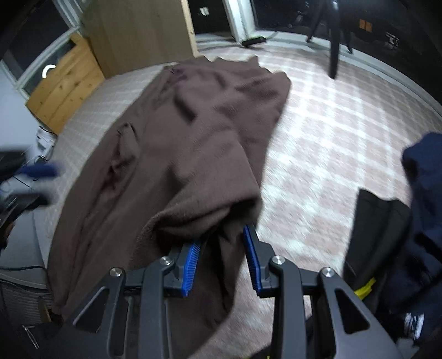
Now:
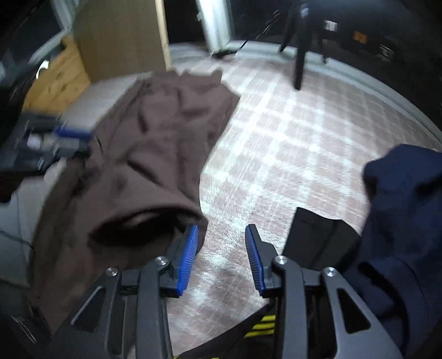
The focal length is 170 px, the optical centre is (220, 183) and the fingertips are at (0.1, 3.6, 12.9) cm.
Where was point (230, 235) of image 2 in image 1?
[304, 218]
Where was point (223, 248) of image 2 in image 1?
[298, 232]
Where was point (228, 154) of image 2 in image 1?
[288, 139]
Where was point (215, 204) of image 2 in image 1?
[285, 187]
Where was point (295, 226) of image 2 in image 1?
[359, 205]
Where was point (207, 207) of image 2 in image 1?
[276, 191]
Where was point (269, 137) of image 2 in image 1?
[322, 123]
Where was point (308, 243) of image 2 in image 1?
[370, 221]
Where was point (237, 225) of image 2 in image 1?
[309, 208]
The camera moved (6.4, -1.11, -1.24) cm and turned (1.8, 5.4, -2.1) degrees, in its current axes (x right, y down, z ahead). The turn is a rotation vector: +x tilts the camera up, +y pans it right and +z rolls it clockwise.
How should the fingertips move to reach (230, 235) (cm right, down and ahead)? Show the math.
Same point in image 1: (304, 218)
Lens distortion: too large to triangulate
Depth by eye ≈ 18.8 cm
Right of the camera ≈ 1.2 cm
Down from the camera ≈ 5.9 cm
From the fingertips = (right, down, depth) - fingertips = (1.2, 5.9, 18.8) - (0.1, 3.6, 12.9) = (1.1, 2.3, 5.9) cm
Is that point where the fingertips would close? no
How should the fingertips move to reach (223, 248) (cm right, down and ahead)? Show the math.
Same point in image 1: (298, 232)
Lens distortion: too large to triangulate
Depth by eye ≈ 18.2 cm
Right of the camera ≈ 0.3 cm
Down from the camera ≈ 7.3 cm
From the fingertips = (right, down, depth) - fingertips = (0.3, 7.3, 18.2) - (0.1, 3.6, 12.9) = (0.2, 3.7, 5.3) cm
Is that point where the fingertips would close? no
